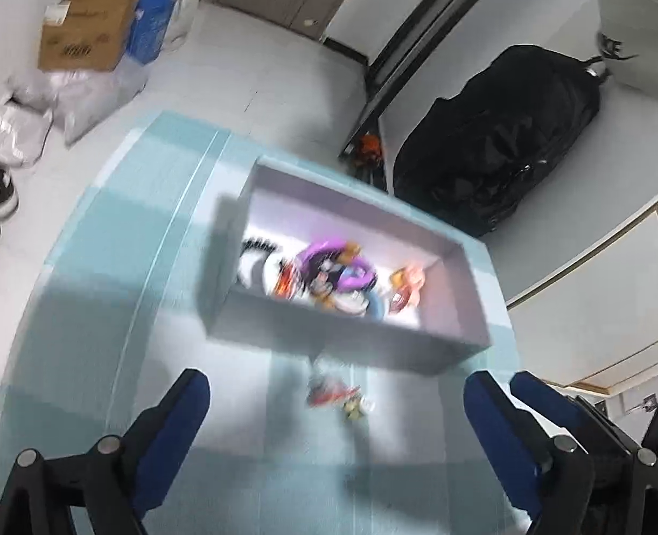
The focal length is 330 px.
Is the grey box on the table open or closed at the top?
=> The grey box is open at the top.
quick check: the teal checked tablecloth at pixel x=131, y=329 or the tiny charm at pixel x=335, y=397 closer to cam?
=> teal checked tablecloth
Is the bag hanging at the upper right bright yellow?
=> No, the bag hanging there is black.
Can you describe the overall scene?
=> Two dark robot grippers reach over a table with a teal and white checked cover, where a box holds a mix of small colourful items and a few more lie in front of it. Around the table are a pale floor with a brown carton and plastic bags, and a black bag hanging on the right.
